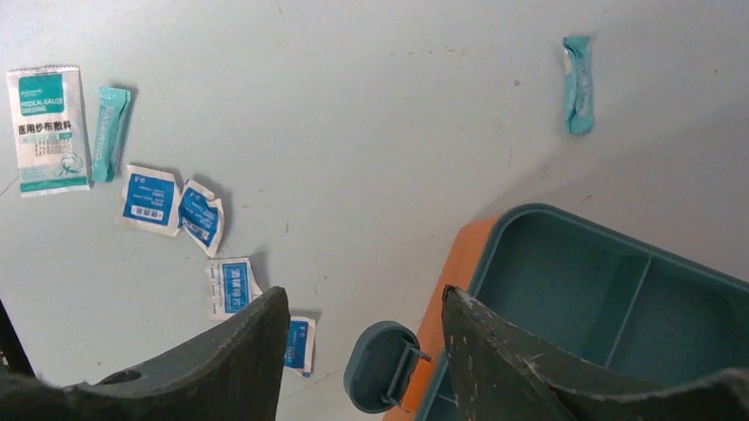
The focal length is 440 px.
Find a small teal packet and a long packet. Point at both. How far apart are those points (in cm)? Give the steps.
Small teal packet: at (113, 116), depth ~ 34.5 cm
Long packet: at (45, 88), depth ~ 34.9 cm
Offset across the image ~ 6.3 cm
Depth offset = 34.9 - 34.5 = 0.4 cm
Total distance = sqrt(offset across the image**2 + depth offset**2) = sqrt(6.3**2 + 0.4**2) = 6.3 cm
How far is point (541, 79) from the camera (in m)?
0.34
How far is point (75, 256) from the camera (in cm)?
35.3
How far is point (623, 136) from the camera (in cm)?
33.6
